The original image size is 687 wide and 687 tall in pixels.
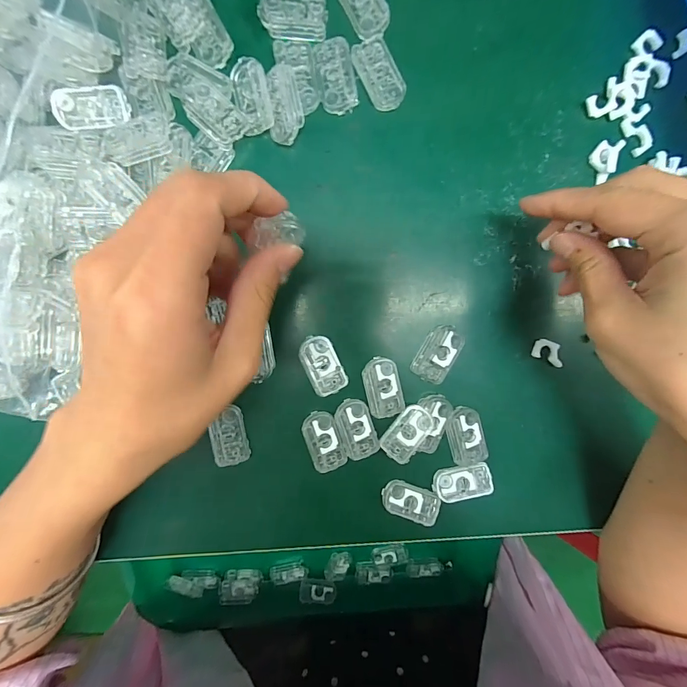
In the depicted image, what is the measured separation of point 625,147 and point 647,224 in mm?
123

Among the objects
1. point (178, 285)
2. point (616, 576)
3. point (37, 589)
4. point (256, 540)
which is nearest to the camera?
point (178, 285)

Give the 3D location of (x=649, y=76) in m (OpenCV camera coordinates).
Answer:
(0.183, -0.159, 0.211)

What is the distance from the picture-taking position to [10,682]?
177 millimetres

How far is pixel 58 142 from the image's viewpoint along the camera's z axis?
189 millimetres

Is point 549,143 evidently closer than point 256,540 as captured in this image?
Yes

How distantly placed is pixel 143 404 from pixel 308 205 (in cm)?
14.6

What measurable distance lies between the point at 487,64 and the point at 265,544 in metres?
0.37

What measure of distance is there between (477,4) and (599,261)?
16.9 centimetres

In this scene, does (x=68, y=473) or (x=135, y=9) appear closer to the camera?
(x=68, y=473)

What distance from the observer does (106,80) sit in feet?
0.63

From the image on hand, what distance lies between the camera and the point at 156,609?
332 millimetres

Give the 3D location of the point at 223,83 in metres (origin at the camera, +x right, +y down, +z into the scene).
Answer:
(-0.067, -0.145, 0.196)

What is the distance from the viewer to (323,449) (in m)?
0.22

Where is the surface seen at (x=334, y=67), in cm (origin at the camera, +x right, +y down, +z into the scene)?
(-0.5, -15.7, 20.1)

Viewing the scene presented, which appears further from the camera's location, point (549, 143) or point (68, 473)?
point (549, 143)

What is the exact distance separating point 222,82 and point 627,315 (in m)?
0.23

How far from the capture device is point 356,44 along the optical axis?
19.9 cm

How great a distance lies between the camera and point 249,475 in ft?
0.95

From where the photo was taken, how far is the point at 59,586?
0.17 meters

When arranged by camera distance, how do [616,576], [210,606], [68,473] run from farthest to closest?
1. [210,606]
2. [616,576]
3. [68,473]

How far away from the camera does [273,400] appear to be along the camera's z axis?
0.974ft

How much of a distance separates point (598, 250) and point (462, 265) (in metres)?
0.07
